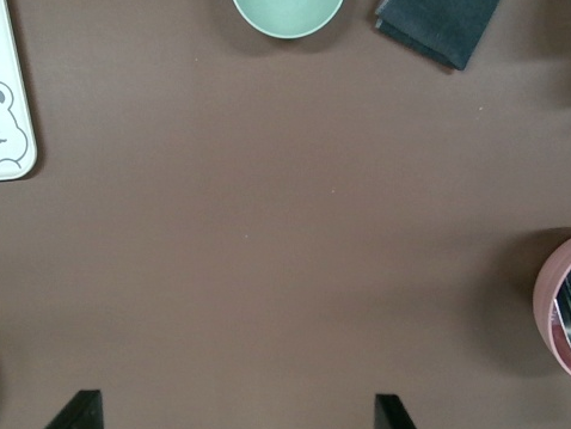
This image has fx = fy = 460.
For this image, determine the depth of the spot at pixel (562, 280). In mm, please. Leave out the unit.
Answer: 488
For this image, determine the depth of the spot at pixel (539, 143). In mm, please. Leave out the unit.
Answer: 554
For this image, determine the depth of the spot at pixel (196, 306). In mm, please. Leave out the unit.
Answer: 573
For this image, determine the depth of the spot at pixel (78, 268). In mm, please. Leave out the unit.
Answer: 560
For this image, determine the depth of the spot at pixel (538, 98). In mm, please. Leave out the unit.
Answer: 545
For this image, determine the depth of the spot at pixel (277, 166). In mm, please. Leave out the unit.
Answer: 548
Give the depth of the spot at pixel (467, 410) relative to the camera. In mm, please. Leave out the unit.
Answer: 610
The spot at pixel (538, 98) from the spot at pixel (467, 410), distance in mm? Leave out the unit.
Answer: 404
